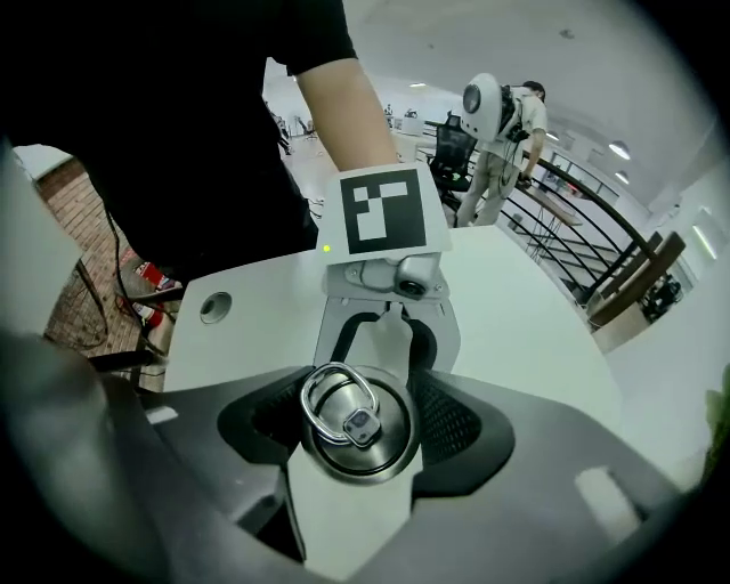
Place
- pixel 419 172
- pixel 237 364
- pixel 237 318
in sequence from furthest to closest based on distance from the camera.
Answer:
pixel 237 318 > pixel 237 364 > pixel 419 172

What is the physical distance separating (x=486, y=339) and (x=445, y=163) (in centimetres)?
219.6

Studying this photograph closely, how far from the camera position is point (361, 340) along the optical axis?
9.07 inches

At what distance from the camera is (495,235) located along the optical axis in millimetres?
391

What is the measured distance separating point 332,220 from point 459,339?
13.0cm

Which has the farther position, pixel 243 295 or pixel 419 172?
pixel 243 295

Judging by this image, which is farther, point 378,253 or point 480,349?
point 480,349

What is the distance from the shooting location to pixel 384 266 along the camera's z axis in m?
0.12

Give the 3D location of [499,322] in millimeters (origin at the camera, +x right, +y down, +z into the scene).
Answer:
(220, 60, 240)

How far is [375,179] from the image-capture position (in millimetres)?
93

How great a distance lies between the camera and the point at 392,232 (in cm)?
9.6

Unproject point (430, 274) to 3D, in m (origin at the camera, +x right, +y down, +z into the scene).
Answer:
(0.039, -0.007, 0.099)

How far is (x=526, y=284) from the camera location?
28.8cm

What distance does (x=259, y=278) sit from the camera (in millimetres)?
287

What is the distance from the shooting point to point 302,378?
0.277ft

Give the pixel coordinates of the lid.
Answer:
(354, 416)

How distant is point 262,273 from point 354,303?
25.1cm

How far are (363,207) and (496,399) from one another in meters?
0.11
